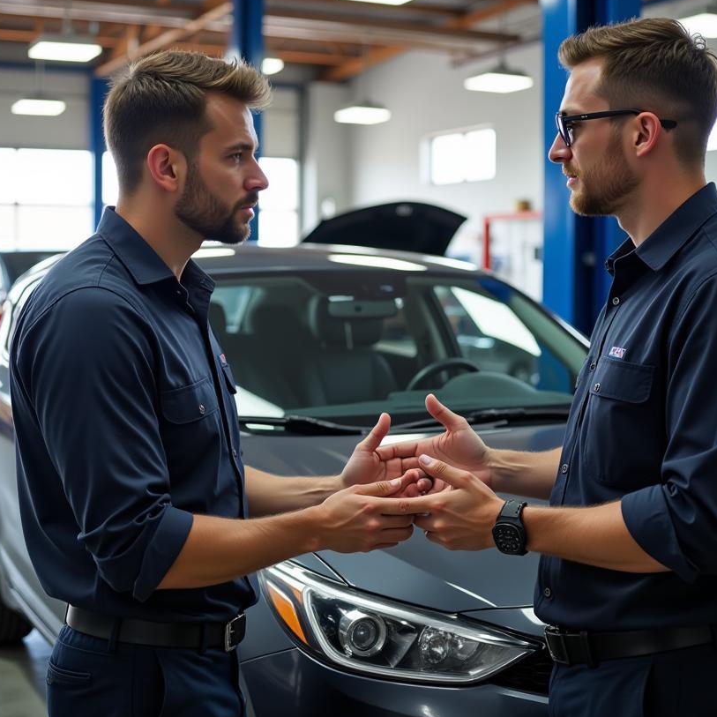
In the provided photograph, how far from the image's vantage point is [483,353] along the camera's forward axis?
364cm

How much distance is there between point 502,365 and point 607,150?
71.8 inches

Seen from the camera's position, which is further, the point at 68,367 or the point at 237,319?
the point at 237,319

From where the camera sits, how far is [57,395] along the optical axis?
62.0 inches

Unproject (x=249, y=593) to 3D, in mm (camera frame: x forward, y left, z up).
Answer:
(1872, 180, -387)

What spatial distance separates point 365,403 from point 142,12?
13.6 metres

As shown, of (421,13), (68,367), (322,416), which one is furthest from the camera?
(421,13)

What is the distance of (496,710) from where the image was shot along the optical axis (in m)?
2.01

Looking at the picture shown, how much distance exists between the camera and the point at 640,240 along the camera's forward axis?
177 cm

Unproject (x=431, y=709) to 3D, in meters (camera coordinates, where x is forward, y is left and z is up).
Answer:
(2.02, -0.13, -0.62)

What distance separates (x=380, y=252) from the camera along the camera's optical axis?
382 cm

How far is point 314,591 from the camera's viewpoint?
2.21 m

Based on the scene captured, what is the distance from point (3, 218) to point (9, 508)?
60.1ft

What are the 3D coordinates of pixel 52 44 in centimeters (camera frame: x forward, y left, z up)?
(1304, 352, 361)

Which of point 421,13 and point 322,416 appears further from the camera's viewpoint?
point 421,13

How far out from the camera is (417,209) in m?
4.38

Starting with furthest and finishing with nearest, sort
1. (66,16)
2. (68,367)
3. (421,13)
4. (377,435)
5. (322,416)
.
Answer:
1. (421,13)
2. (66,16)
3. (322,416)
4. (377,435)
5. (68,367)

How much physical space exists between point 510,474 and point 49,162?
66.2 feet

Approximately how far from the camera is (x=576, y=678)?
1736 mm

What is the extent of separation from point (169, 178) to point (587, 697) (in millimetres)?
1018

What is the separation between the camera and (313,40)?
2052 centimetres

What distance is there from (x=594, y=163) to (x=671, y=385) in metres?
0.39

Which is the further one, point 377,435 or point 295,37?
point 295,37
